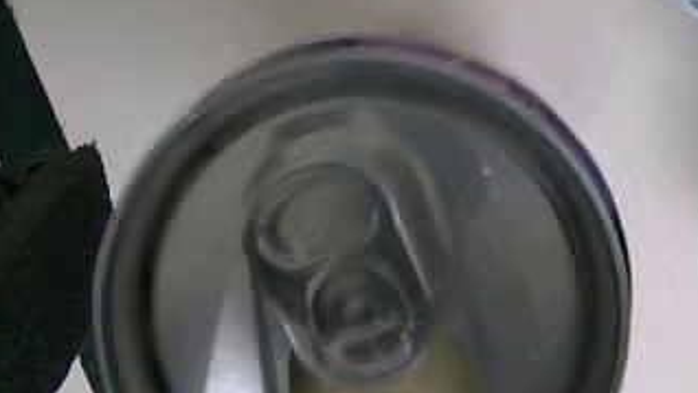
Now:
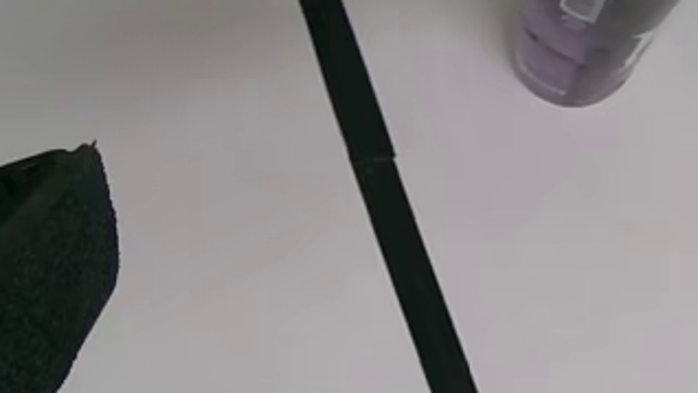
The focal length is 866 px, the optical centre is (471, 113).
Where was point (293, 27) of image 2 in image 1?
out of view
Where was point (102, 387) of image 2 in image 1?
out of view
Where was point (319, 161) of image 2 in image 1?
hidden
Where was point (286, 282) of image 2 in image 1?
out of view
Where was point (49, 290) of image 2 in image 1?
on the gripper
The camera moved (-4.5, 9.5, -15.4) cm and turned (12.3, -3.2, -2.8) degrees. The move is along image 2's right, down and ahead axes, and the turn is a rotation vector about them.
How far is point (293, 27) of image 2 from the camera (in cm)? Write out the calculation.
Same point in image 1: out of view, so can't triangulate
Depth by eye ≈ 38.8 cm
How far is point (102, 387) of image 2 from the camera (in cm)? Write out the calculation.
Same point in image 1: out of view, so can't triangulate
Depth by eye ≈ 35.2 cm
